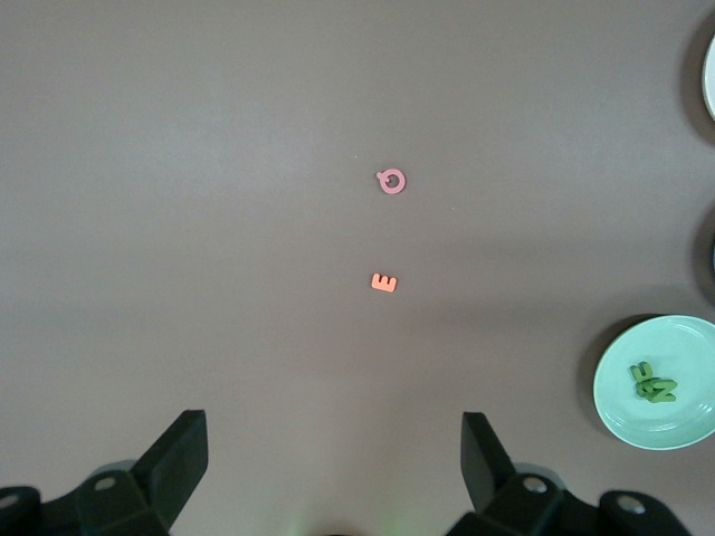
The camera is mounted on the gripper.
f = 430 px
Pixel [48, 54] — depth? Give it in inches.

22.3 inches

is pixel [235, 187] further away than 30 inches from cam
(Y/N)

N

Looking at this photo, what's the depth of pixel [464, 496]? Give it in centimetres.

66.3 centimetres

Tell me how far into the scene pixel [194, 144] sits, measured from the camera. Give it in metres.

0.581 metres

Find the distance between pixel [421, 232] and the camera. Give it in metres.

0.592 metres

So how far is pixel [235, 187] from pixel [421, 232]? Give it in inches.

10.3 inches

